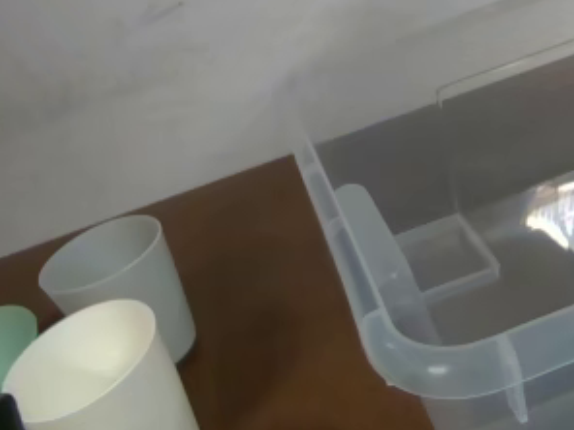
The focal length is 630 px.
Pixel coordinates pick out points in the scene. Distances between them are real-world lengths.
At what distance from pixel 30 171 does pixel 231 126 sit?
19.3 cm

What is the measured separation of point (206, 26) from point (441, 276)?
319 mm

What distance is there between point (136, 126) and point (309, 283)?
25.9 centimetres

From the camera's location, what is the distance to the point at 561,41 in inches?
15.14

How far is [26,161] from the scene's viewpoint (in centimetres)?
60.5

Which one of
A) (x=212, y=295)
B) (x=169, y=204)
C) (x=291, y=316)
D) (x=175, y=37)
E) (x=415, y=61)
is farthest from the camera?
(x=169, y=204)

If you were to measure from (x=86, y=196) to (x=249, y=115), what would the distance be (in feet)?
0.582

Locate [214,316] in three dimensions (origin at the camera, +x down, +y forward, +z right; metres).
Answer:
(0.070, 0.442, -0.049)

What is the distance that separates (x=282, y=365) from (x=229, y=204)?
23.2 cm

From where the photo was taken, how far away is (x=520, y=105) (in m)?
0.401

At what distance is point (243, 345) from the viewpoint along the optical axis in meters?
0.405

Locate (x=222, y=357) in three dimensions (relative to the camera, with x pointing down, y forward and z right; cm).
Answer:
(8.9, 40.2, -4.0)

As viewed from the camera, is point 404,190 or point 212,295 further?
point 212,295

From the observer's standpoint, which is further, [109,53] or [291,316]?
[109,53]

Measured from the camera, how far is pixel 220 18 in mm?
562

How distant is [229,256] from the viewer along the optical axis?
1.653 feet

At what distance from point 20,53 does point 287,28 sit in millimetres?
234

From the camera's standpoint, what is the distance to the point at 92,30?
556mm

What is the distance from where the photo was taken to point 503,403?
0.160 meters

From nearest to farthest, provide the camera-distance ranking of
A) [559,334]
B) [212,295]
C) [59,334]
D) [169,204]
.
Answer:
[559,334] → [59,334] → [212,295] → [169,204]

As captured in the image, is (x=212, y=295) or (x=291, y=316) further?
(x=212, y=295)

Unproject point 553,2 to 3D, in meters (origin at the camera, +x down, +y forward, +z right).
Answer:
(-0.131, 0.373, 0.164)

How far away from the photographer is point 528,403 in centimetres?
16.4
